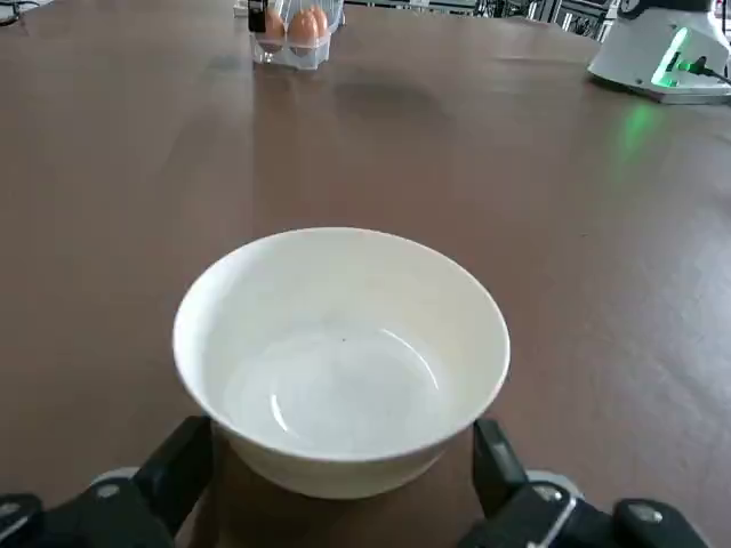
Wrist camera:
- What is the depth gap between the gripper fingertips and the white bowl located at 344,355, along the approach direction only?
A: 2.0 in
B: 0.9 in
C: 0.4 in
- A
